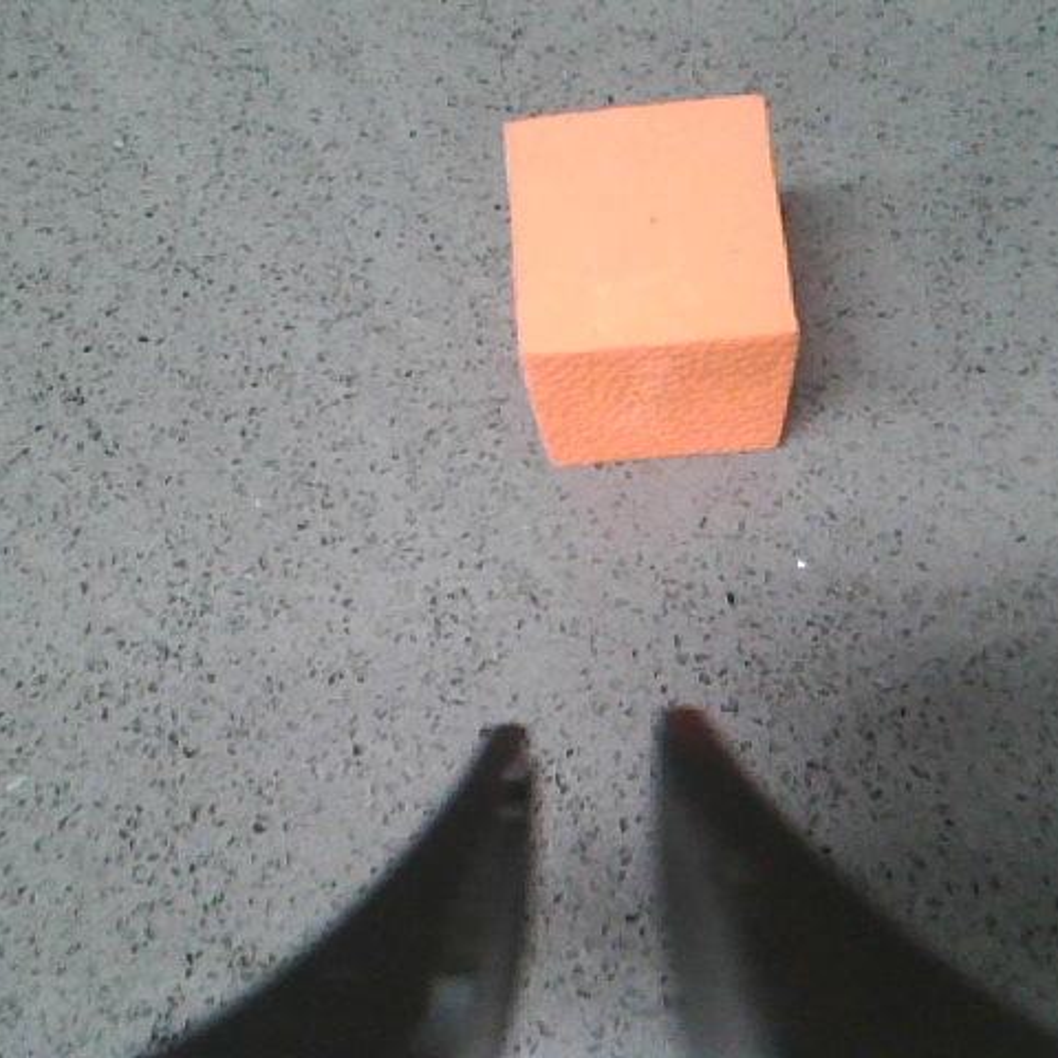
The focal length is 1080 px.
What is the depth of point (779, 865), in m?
0.083
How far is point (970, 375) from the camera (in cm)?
28.3
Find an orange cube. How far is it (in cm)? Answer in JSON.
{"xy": [653, 292], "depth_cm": 22.9}
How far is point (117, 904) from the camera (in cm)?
24.9
